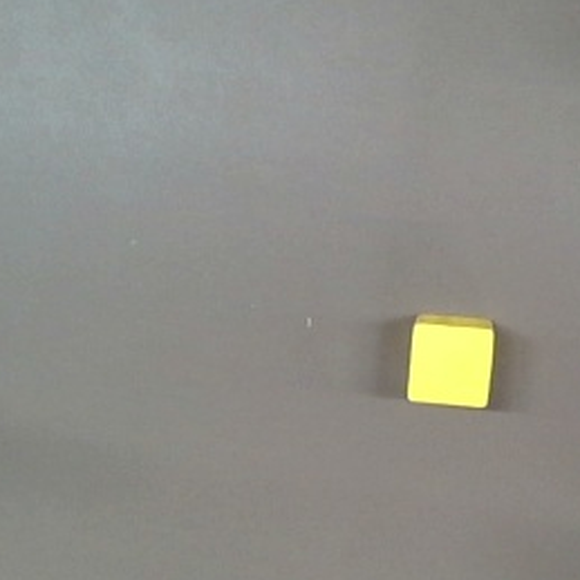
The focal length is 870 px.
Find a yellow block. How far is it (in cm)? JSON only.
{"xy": [451, 348], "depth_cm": 53.3}
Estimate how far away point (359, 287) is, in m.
0.582
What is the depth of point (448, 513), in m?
0.601
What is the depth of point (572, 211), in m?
0.564
